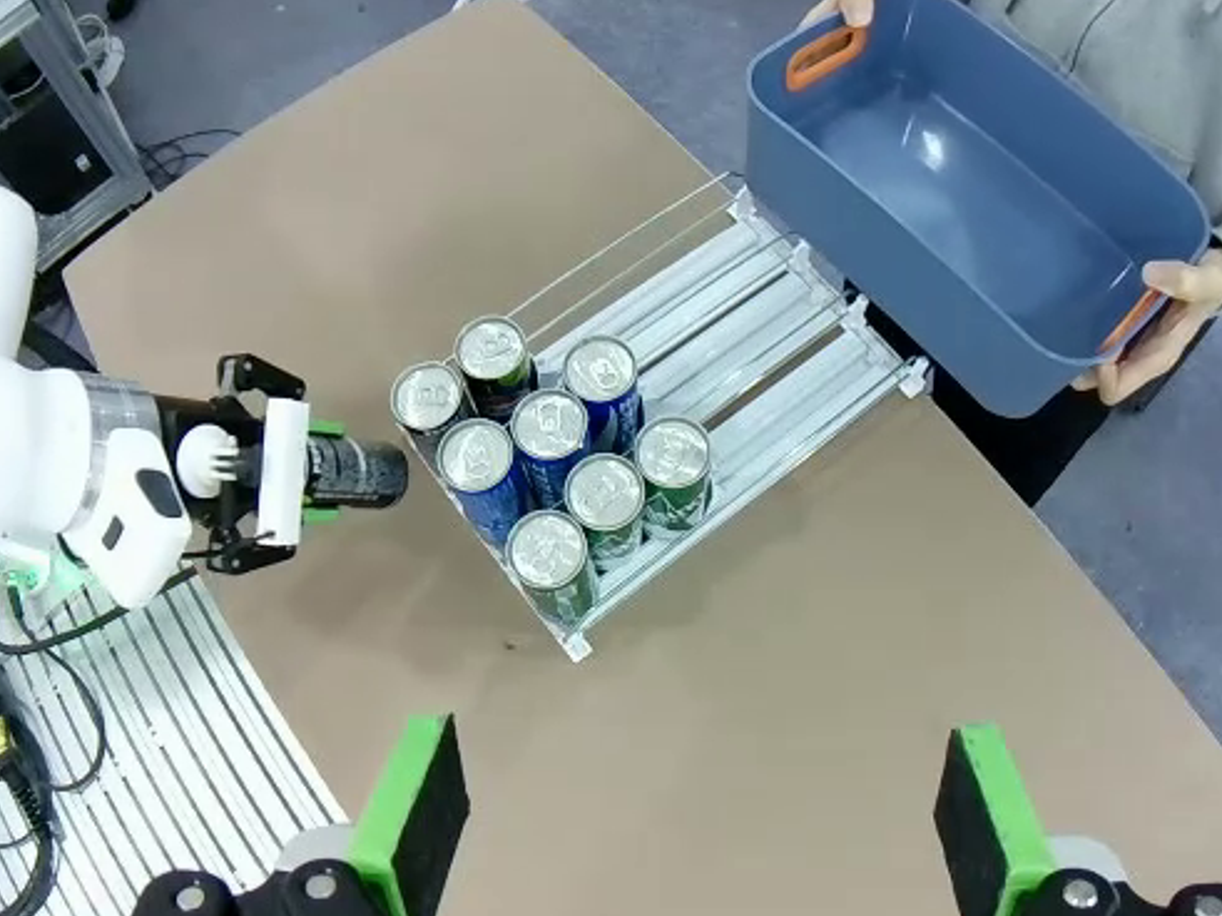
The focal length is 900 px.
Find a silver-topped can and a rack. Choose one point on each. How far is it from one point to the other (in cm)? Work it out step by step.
Silver-topped can: pixel (606, 484), depth ≈ 57.8 cm
Rack: pixel (750, 347), depth ≈ 76.4 cm
Difference in the image plane ≈ 16.1 cm
Depth difference = 76.4 − 57.8 = 18.6 cm
Distance = √(difference in the image plane² + depth difference²) = √(16.1² + 18.6²) = 24.6 cm
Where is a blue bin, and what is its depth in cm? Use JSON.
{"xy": [961, 182], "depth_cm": 62.0}
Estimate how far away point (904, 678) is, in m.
0.68
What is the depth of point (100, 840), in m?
0.73
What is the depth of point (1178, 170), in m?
0.57
